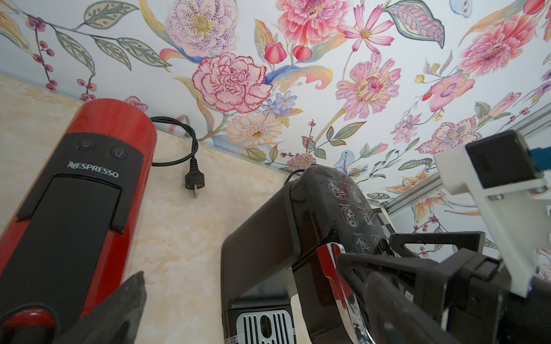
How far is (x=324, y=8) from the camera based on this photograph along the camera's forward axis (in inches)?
14.87

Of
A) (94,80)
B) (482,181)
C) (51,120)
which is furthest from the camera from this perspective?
(94,80)

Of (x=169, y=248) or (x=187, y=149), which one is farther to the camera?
(x=187, y=149)

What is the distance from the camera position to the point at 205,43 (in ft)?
1.257

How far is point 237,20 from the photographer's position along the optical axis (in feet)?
1.199

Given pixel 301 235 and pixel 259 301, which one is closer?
pixel 301 235

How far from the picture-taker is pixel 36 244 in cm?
11.9

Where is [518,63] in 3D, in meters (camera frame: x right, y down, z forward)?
(0.535, -0.226, 0.533)

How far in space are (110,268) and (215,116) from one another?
39.8cm

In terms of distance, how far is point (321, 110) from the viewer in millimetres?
538

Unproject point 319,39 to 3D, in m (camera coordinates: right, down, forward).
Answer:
(0.079, -0.232, 0.414)

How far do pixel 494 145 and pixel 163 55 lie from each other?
45.3cm

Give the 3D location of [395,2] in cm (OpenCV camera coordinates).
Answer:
(20.6, -27.4, 39.2)

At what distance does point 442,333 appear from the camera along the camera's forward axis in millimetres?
72

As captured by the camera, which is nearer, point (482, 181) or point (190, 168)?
point (482, 181)

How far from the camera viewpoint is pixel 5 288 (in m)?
0.104

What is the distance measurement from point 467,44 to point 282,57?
1.240 feet

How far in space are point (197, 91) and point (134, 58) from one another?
0.402ft

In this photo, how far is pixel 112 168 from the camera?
0.166 meters

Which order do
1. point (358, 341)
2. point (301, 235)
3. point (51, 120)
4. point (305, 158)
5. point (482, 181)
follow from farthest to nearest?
point (305, 158) → point (51, 120) → point (301, 235) → point (358, 341) → point (482, 181)

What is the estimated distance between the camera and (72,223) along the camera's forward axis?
135 mm

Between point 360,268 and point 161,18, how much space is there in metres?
0.427

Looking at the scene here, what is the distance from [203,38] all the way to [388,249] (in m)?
0.406
